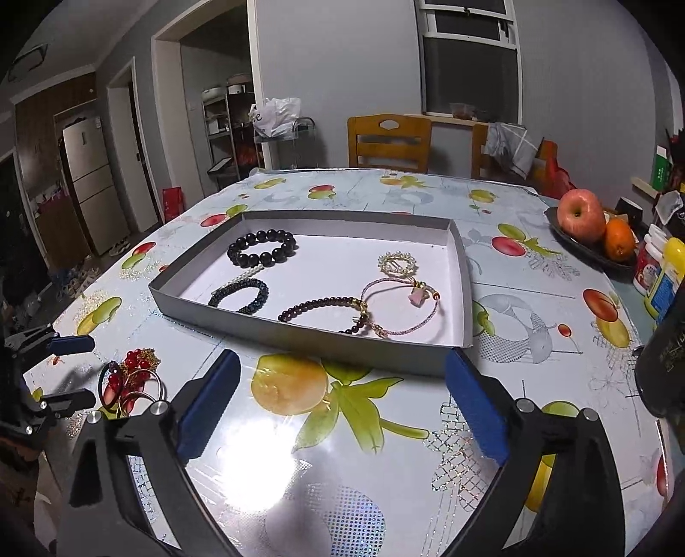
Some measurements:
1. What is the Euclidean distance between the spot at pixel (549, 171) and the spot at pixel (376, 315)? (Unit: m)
1.161 m
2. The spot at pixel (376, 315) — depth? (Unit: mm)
221 mm
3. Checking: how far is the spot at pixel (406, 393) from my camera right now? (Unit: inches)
6.3 in
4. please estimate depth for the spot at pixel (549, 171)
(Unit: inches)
31.3 in
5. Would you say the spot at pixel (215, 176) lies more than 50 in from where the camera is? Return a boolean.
true
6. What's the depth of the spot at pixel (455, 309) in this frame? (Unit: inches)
8.3 in
